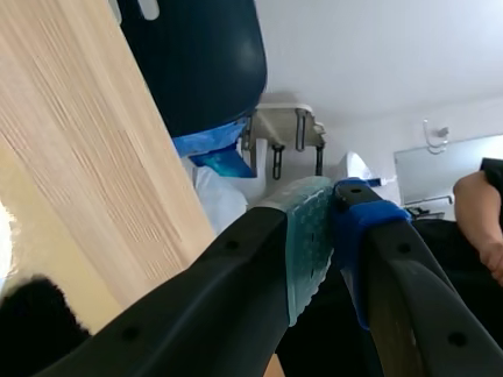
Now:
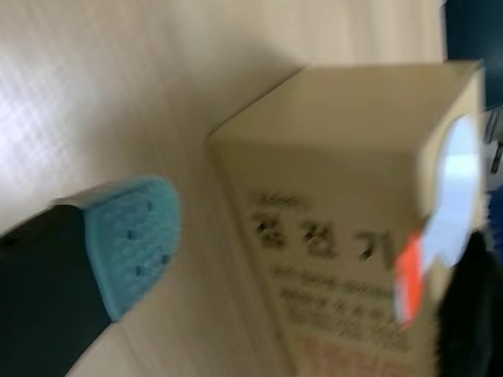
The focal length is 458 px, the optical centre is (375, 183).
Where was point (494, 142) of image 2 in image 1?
[309, 148]
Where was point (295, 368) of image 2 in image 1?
out of view
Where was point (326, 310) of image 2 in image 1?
out of view
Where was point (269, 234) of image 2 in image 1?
out of view
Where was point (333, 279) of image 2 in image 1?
out of view
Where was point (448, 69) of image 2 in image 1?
out of view
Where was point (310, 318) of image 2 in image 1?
out of view
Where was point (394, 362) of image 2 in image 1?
out of view
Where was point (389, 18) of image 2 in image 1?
out of view
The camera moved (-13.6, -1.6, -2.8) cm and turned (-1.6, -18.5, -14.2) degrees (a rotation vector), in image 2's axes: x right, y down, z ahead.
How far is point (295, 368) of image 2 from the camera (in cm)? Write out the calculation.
In image 1: out of view, so can't triangulate
Depth ≈ 28.6 cm
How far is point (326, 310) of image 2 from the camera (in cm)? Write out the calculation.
In image 1: out of view, so can't triangulate
Depth ≈ 23.8 cm
